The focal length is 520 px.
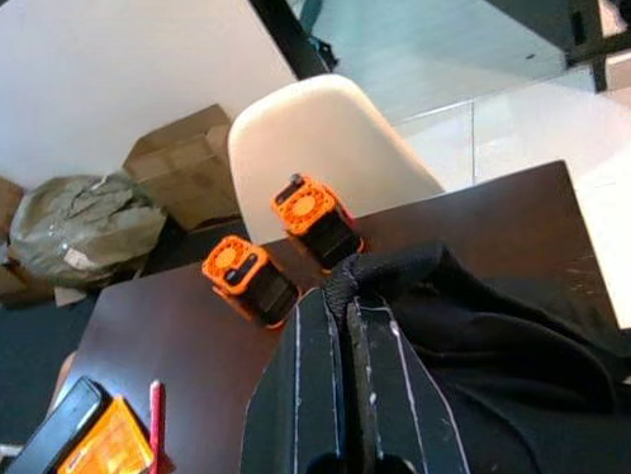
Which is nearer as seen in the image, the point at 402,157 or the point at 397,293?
the point at 397,293

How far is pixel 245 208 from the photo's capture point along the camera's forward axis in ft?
3.160

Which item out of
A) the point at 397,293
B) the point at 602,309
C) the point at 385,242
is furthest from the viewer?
the point at 385,242

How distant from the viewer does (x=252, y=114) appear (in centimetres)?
88.8

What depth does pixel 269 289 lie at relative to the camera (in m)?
0.595

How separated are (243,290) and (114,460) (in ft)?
0.871

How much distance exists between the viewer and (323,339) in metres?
0.083

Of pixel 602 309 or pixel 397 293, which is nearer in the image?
pixel 397 293

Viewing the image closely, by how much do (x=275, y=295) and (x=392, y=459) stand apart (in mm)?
543

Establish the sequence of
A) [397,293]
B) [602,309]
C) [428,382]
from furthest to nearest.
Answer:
[602,309] → [397,293] → [428,382]

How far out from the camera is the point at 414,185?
2.777ft

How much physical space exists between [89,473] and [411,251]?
65.5 cm

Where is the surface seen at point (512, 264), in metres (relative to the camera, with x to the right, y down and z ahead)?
(0.197, 0.027, 0.525)

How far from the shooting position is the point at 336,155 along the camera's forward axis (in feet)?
2.890

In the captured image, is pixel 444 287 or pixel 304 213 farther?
pixel 304 213

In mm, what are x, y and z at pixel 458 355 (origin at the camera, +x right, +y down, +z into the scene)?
(35, 29, 127)

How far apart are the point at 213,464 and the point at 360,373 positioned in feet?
1.732

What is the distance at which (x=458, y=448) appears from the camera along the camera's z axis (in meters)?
0.065

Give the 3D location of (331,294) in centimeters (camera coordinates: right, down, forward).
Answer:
(0.3, 1.1, 9.6)

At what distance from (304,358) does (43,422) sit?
797 mm

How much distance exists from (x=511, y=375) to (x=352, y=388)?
66mm

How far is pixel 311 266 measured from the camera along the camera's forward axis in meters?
0.662

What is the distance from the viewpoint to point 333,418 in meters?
0.069
